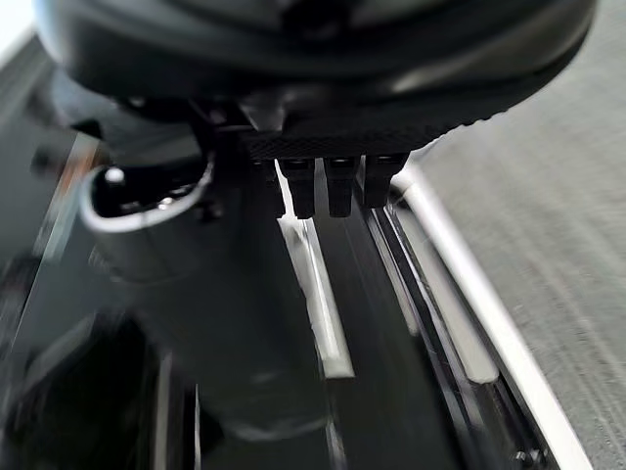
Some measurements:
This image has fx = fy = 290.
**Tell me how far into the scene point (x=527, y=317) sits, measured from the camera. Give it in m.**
About 0.549m.

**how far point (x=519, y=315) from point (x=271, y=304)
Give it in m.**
About 0.634m.

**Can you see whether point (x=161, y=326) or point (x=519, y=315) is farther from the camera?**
Point (x=519, y=315).

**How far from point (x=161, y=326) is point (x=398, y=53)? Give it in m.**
About 0.073m.

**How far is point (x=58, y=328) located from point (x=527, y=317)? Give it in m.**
About 0.668m.

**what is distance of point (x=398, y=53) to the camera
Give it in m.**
About 0.043m.

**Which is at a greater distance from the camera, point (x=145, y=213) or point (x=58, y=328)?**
Point (x=58, y=328).

